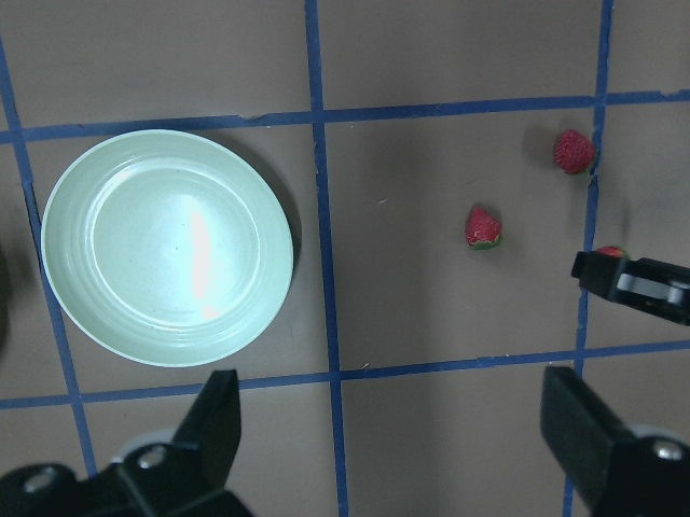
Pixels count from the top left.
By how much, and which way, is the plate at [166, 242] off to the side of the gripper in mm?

left 176

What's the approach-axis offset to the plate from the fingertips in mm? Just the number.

268

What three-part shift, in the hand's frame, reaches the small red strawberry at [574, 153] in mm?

right 162 / up 69 / forward 275

